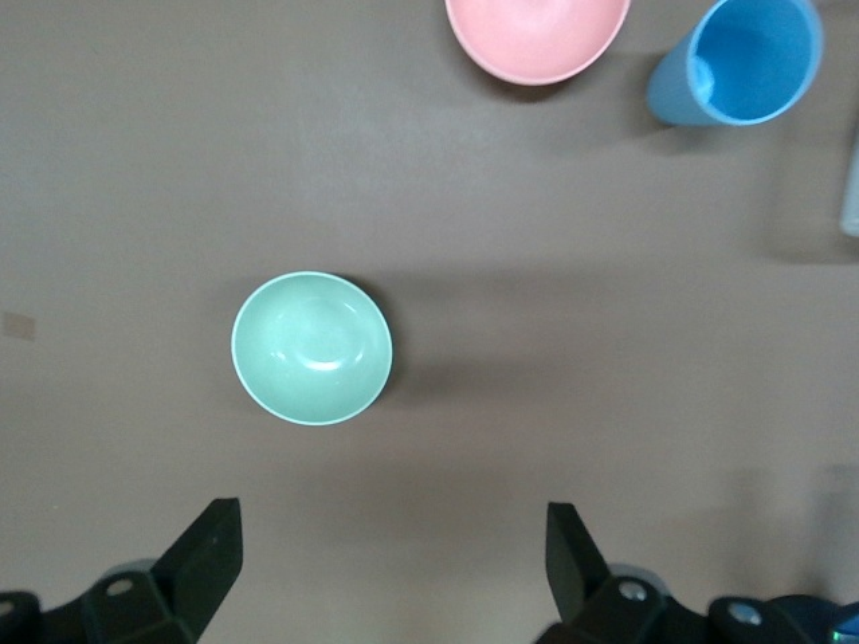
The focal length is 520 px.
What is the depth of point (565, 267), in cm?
47.0
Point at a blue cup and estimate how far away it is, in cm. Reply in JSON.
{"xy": [746, 61], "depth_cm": 38.7}
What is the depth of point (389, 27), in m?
0.425
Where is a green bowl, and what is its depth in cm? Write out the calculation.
Location: (312, 338)
Edges: (233, 340), (390, 356)
Apparent size = sqrt((390 - 233)^2 + (356 - 340)^2) = 158 px
Real size ≈ 13.5 cm
Distance from the camera = focal length * real size / apparent size = 520 * 13.5 / 158 = 44.4 cm
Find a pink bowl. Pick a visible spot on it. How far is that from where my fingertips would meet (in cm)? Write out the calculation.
Where the fingertips would meet: at (398, 513), depth ≈ 16.4 cm
Pink bowl: at (526, 40), depth ≈ 41.4 cm
Ahead = object depth - fingertip depth = 41.4 - 16.4 = 25.0 cm
Right of the fingertips ≈ 8.6 cm
Down from the fingertips ≈ -28.7 cm
Straight-line distance = sqrt(ahead^2 + right^2 + down^2) = sqrt(25.0^2 + 8.6^2 + (-28.7)^2) = 39.0 cm
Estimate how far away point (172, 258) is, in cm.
47.2
